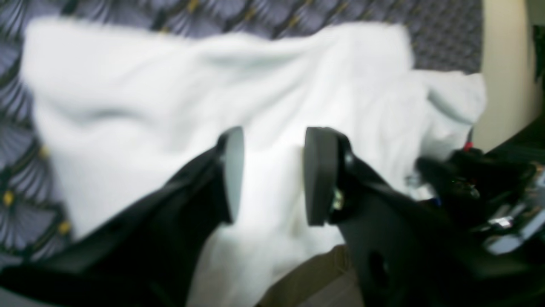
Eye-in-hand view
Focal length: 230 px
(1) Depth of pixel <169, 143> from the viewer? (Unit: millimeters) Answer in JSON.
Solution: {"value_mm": 136}
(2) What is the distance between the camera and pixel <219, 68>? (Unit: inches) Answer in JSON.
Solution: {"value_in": 5.8}
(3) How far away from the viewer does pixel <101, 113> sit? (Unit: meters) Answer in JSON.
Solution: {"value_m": 0.116}
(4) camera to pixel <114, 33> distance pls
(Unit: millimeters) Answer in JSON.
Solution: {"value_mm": 115}
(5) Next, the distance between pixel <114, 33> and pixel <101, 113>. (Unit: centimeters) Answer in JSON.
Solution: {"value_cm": 4.1}
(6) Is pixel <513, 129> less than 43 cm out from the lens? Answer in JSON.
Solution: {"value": false}
